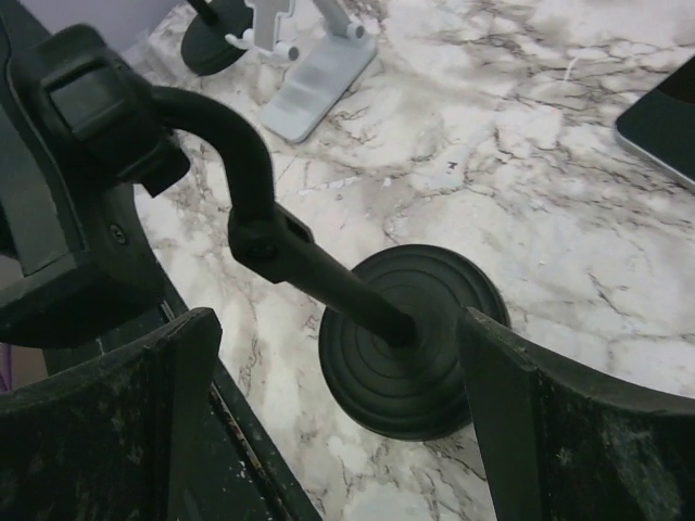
whether point (x=670, y=77) is farther from the viewer than point (x=255, y=253)
(Y/N) -> Y.
Which object lies further away from the lens, point (x=65, y=296) or point (x=373, y=470)? -> point (x=373, y=470)
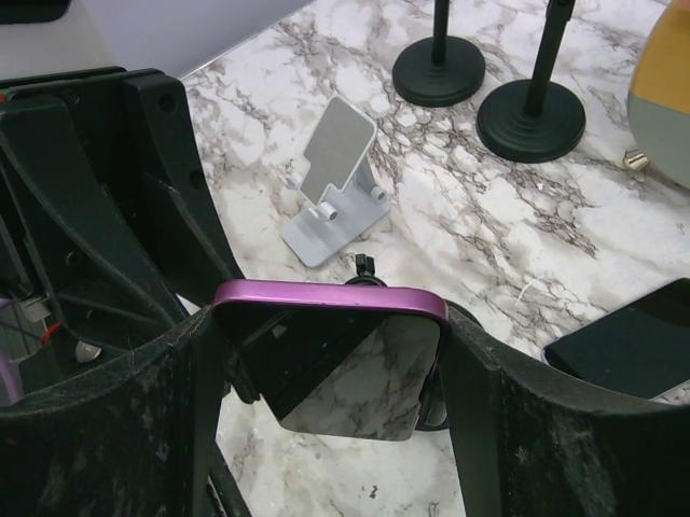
whether point (x=265, y=489) is farther from the viewer than point (x=320, y=16)
(Y/N) -> N.
Which object lies further away from the lens, point (x=122, y=299) or point (x=36, y=120)? -> point (x=122, y=299)
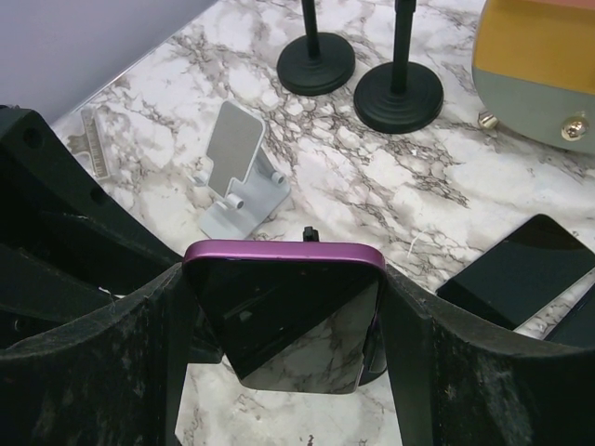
whether point (x=134, y=332) is farther from the viewer than point (x=363, y=396)
(Y/N) -> N.
Which object lies further away from the lens, point (x=509, y=155) or point (x=218, y=42)? -> point (x=218, y=42)
